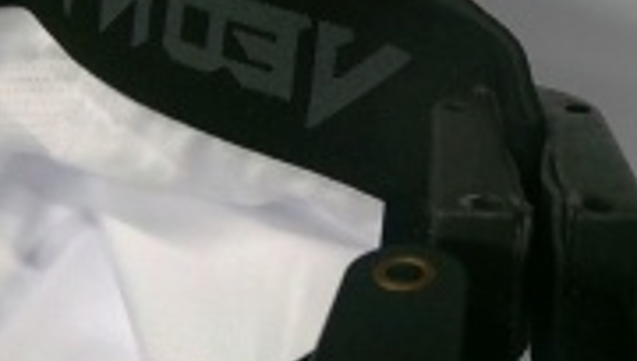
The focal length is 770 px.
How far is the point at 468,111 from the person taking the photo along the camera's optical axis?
9.6 cm

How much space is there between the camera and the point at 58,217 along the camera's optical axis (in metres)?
0.230

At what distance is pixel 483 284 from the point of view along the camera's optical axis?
77 millimetres

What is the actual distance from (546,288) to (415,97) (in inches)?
2.44

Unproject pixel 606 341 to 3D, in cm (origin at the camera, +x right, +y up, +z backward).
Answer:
(2.8, -1.6, -7.4)

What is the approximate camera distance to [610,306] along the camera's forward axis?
7.3cm

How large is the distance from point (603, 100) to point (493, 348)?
120mm

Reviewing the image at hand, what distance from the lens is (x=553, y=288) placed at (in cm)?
7.6

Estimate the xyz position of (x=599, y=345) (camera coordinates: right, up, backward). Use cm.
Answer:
(2.8, -1.6, -7.4)

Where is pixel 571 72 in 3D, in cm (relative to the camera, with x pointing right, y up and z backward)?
(6.4, 2.7, -18.5)

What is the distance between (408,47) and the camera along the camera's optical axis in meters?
0.133

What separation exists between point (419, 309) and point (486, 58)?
0.065 metres

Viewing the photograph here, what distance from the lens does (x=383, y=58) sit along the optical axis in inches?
5.39

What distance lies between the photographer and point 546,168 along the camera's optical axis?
0.084m

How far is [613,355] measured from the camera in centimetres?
7.4
